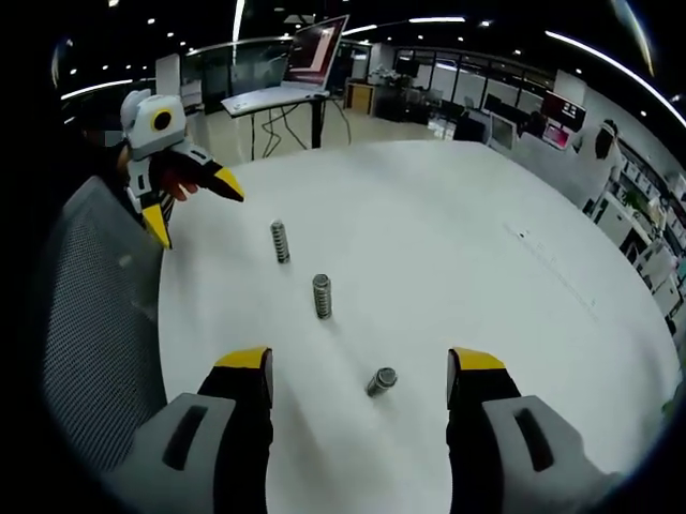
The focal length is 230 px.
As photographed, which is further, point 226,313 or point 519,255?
point 519,255

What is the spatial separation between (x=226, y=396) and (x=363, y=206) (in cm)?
34.9

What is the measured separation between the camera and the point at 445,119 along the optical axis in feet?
12.748

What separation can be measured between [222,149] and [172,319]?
9.173 ft

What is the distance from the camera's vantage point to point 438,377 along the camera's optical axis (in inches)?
7.11

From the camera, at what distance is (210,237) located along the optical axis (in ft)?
0.980

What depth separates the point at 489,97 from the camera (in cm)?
323.5

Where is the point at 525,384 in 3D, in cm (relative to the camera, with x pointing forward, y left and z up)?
(16.2, -19.1, -14.3)

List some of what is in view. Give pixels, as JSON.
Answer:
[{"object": "mesh chair", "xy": [97, 321]}]

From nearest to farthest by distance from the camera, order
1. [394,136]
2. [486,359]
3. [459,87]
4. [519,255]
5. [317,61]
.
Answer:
[486,359]
[519,255]
[317,61]
[394,136]
[459,87]

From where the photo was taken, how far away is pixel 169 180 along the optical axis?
0.219 m

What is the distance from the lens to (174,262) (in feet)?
0.839

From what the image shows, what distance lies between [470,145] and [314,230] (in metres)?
0.885

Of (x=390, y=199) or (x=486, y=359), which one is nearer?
(x=486, y=359)

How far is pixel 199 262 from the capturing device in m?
0.261

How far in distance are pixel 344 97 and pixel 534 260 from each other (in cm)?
535.8

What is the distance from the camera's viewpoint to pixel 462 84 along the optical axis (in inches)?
135.40

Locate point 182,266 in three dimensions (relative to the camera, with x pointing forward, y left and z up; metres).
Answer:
(0.254, 0.235, -0.016)
